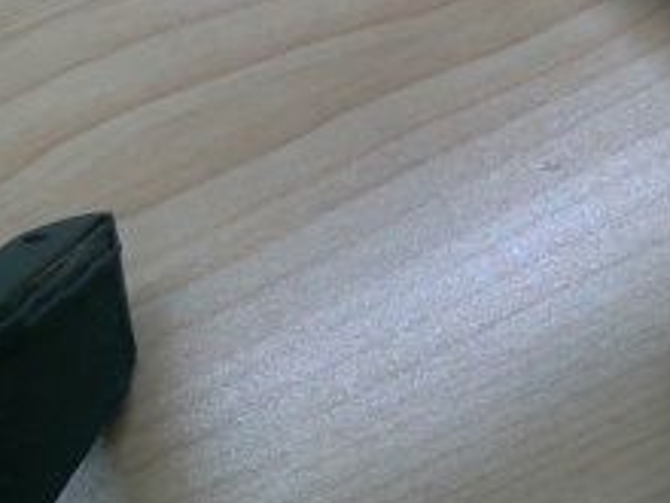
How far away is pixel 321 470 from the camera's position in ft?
0.306

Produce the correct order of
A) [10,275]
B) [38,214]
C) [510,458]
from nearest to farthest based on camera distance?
[10,275]
[510,458]
[38,214]

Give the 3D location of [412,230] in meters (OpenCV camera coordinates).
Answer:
(0.013, -0.003, 0.107)

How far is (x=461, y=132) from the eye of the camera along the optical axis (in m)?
0.113

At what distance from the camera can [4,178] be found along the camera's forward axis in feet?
0.378

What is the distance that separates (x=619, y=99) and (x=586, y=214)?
0.082 ft

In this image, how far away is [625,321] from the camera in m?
0.099

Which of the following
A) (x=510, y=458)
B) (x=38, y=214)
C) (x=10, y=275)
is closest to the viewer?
(x=10, y=275)

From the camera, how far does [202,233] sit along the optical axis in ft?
0.357

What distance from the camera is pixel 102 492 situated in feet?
0.310

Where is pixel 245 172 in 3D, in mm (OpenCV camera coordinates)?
(-15, -13, 113)

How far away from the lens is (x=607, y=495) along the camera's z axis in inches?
3.52

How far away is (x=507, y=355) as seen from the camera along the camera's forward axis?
0.098 metres

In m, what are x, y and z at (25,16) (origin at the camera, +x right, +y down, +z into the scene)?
(-0.058, -0.044, 0.129)

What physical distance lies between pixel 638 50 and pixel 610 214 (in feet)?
0.117

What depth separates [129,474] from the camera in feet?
0.312

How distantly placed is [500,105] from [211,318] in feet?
0.202

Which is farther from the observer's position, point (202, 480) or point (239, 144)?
point (239, 144)

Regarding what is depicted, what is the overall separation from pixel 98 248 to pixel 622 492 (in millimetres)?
78

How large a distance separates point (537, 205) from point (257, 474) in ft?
0.199

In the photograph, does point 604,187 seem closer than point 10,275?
No
